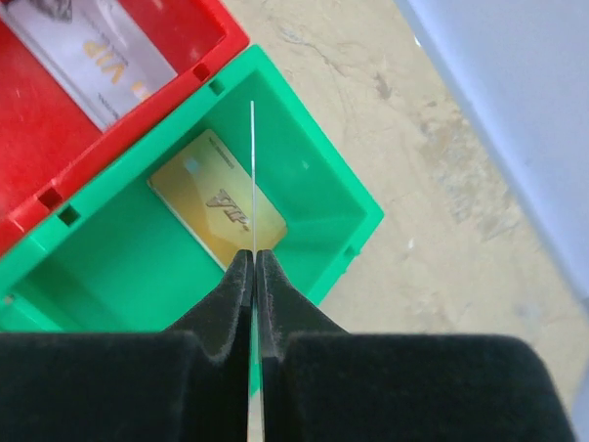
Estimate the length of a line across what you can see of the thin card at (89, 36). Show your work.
Actual size ≈ 5.8 cm
Opposite edges: (49, 71), (123, 9)
Apparent size = √((123 − 49)² + (71 − 9)²) = 97 px
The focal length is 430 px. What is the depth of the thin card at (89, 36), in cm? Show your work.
Distance from the camera = focal length × actual size ÷ apparent size = 430 × 5.8 ÷ 97 = 25.7 cm
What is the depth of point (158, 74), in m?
0.259
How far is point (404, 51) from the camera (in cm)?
37.7
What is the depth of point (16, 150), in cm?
22.8
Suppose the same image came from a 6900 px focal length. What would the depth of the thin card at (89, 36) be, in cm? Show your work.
Distance from the camera = focal length × actual size ÷ apparent size = 6900 × 5.8 ÷ 97 = 412.6 cm
